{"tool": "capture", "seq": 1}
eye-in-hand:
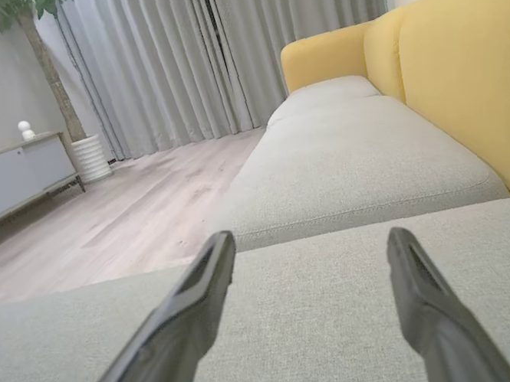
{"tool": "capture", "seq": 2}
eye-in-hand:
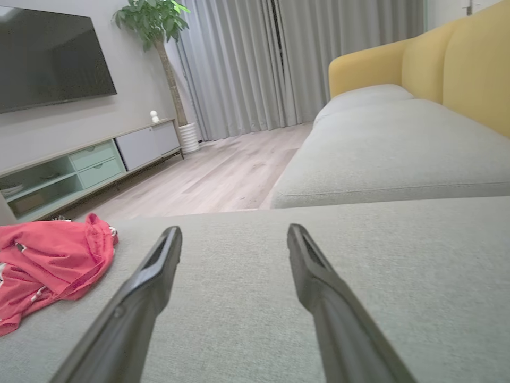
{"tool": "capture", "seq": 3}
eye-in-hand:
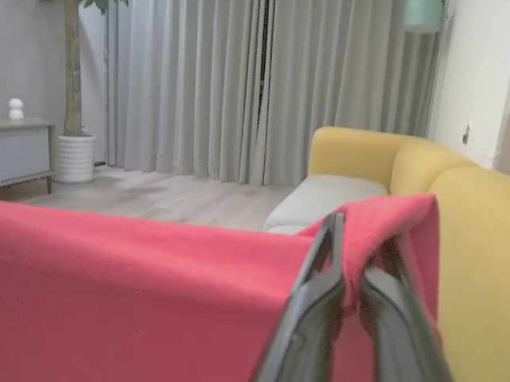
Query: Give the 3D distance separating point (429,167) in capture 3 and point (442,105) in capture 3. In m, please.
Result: Best guess: 1.41 metres.
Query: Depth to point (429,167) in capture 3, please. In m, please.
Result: Point (429,167) in capture 3 sits about 1.51 metres away.
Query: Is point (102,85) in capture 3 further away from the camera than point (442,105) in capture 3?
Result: Yes.
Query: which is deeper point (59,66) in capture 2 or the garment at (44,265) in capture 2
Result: Probably point (59,66) in capture 2.
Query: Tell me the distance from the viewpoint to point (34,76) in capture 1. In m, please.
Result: I'd say 3.40 metres.
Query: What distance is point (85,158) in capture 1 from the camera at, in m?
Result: Roughly 3.34 metres from the viewpoint.
